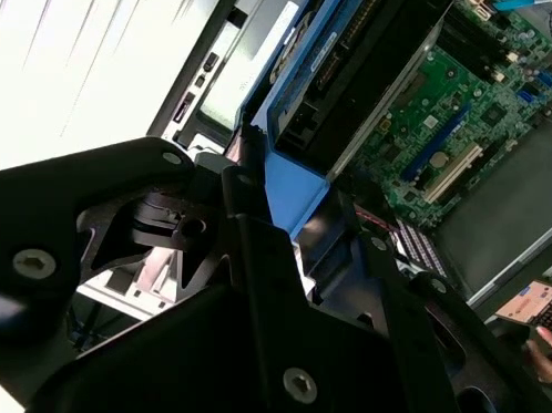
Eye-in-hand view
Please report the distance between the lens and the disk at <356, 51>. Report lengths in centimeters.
13.0 centimeters
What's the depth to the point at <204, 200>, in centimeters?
10.7 centimeters
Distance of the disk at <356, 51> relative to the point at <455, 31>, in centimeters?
37.0 centimeters
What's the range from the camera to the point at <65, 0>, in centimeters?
43.7 centimeters
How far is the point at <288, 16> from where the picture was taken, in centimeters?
30.3 centimeters
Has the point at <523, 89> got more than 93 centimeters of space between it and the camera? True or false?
False
